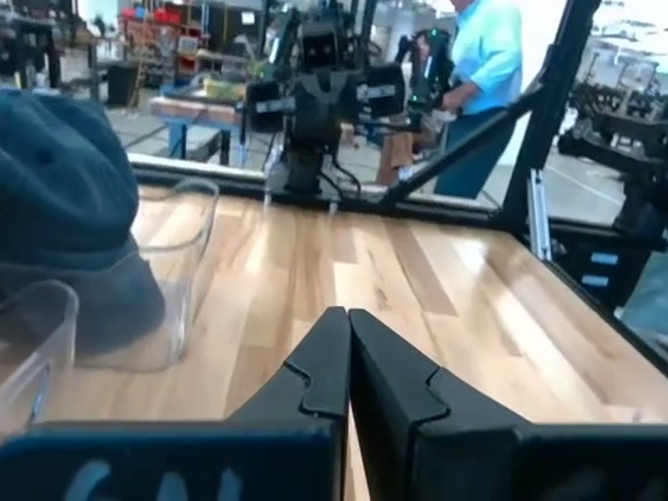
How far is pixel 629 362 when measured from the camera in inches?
17.79

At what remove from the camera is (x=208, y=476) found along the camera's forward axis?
1.34 inches

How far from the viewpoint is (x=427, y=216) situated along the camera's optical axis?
0.800 meters

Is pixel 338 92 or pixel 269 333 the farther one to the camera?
pixel 338 92

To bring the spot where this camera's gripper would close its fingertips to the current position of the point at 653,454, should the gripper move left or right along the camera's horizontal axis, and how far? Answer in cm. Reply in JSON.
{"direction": "right", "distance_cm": 2.0}

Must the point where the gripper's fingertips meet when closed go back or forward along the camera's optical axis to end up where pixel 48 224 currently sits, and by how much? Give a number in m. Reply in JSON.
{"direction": "forward", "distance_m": 0.181}

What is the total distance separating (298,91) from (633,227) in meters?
0.655

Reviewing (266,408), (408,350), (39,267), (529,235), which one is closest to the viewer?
(266,408)

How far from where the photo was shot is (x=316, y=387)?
0.221 ft

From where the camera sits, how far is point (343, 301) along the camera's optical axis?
18.86 inches

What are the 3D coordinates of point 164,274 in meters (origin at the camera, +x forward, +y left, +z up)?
(0.464, 0.177, -0.026)

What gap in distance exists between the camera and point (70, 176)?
309 mm

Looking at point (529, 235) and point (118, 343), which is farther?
point (529, 235)

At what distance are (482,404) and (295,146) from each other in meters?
0.704

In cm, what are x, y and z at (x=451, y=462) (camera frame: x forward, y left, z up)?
(5.1, -1.3, -2.4)

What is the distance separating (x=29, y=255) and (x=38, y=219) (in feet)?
0.084

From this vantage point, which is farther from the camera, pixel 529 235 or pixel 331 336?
pixel 529 235

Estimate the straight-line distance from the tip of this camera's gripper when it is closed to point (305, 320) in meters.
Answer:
0.326

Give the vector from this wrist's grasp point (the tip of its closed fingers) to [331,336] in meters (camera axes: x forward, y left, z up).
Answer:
(-0.022, 0.006, 0.003)

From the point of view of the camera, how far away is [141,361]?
13.20 inches

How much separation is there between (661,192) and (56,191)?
0.890 meters

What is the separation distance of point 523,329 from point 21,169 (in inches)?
18.40

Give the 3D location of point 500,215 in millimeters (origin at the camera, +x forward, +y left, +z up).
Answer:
(802, -290, 62)

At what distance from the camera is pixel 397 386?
70mm

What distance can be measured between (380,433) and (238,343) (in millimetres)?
317

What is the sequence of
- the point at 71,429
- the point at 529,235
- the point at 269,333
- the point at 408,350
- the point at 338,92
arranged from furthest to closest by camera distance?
the point at 529,235, the point at 338,92, the point at 269,333, the point at 408,350, the point at 71,429

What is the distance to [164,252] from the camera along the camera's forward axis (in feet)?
1.665
